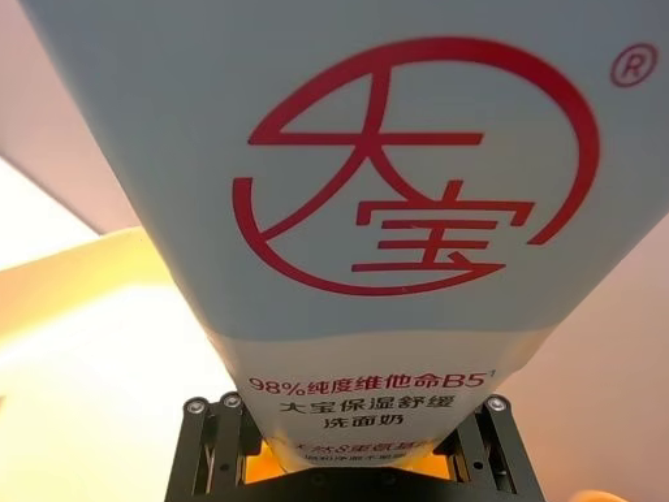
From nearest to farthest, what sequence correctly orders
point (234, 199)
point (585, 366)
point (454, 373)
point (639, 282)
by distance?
point (234, 199) → point (454, 373) → point (639, 282) → point (585, 366)

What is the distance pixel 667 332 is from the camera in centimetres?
28.9

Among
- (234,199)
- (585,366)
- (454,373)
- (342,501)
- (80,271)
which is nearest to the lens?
(234,199)

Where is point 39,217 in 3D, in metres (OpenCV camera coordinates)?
(-0.356, -0.040, 0.599)

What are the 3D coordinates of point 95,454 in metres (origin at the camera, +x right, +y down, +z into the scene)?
(-0.181, 0.155, 0.375)

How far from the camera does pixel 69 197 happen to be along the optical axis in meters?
0.618

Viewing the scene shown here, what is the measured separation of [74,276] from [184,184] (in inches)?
18.33

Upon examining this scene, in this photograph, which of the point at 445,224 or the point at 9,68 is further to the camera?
the point at 9,68

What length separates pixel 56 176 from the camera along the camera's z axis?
2.028 ft

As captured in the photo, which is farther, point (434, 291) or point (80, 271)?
point (80, 271)

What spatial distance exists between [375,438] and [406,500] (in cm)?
1.5

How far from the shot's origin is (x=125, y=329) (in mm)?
487

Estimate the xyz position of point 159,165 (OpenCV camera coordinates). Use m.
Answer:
(-0.020, -0.010, 0.058)

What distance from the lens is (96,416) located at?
1.319ft

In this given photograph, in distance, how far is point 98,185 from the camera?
57.3 centimetres

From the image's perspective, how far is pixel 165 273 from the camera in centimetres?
53.0

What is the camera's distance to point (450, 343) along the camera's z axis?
8.5 centimetres

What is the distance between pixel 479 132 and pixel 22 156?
0.746m

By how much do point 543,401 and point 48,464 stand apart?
353 mm

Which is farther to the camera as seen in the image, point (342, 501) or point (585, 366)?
point (585, 366)

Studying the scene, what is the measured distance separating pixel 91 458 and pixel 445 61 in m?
0.415

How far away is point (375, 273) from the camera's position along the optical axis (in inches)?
2.81

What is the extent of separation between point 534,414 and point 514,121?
0.342m
